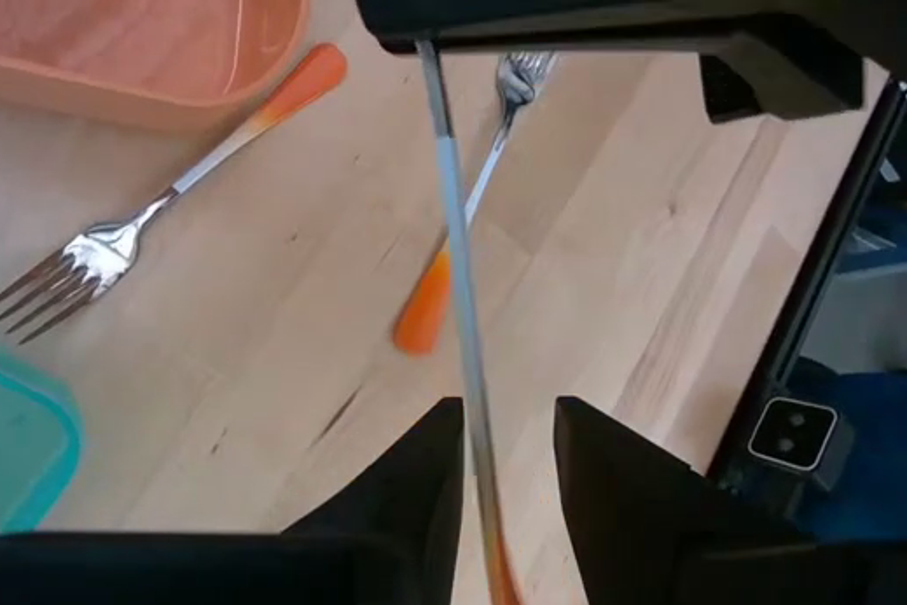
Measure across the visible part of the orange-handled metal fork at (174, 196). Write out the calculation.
Physical size ≈ 16.8 cm
Endpoints: (14, 322), (345, 64)
Apparent size = √((345 − 14)² + (322 − 64)²) = 420 px
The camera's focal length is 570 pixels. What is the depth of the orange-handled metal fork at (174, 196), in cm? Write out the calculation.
Depth = focal length × physical size / apparent size = 570 × 16.8 / 420 = 22.8 cm
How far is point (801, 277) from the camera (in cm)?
40.6
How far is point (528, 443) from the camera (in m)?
0.304
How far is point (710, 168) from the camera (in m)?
0.359
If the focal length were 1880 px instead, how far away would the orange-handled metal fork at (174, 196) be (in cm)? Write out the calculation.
Depth = focal length × physical size / apparent size = 1880 × 16.8 / 420 = 75.2 cm
